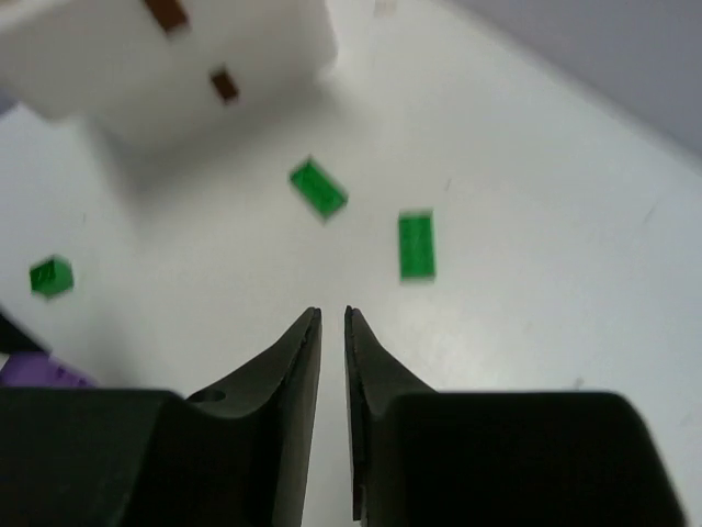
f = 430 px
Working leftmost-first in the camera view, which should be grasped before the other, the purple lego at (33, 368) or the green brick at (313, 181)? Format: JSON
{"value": "the purple lego"}
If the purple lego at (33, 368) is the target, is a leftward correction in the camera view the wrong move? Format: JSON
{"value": "no"}
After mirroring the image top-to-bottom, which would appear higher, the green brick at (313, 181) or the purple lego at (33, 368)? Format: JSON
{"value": "the purple lego"}
